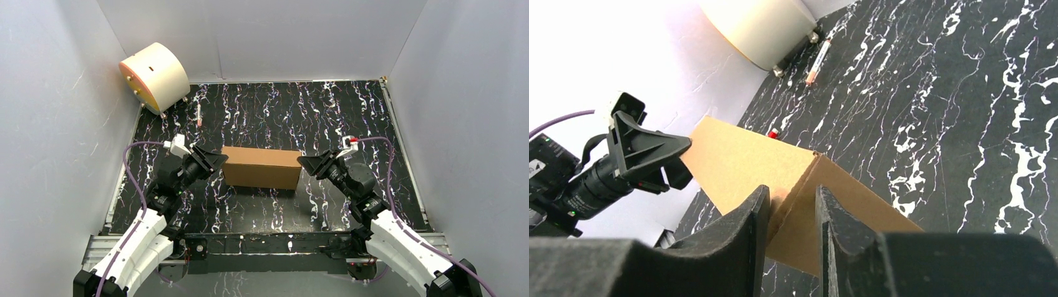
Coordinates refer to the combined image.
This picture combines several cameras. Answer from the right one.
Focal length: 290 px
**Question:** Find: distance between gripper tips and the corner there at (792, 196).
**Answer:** Roughly 0.4 centimetres

